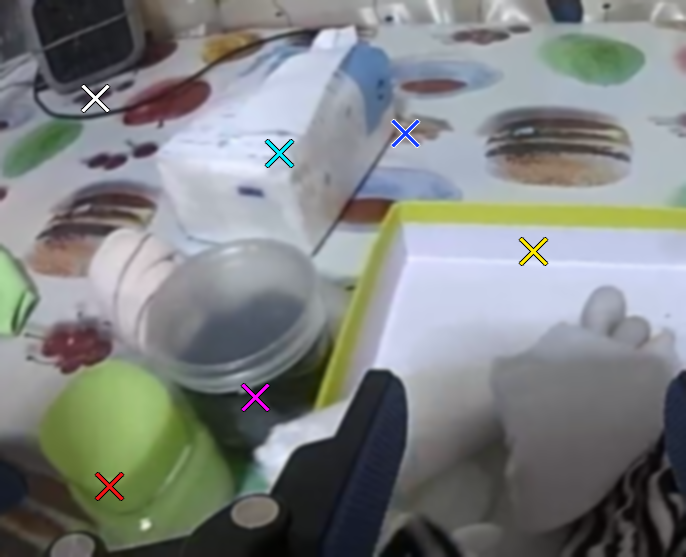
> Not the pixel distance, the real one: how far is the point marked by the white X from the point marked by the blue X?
Roughly 338 mm.
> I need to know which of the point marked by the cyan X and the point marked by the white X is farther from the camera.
The point marked by the white X.
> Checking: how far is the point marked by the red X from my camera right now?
Roughly 183 mm.
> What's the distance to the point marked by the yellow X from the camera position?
Roughly 290 mm.
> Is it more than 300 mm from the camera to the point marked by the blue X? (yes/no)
Yes.
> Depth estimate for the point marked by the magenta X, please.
Roughly 218 mm.
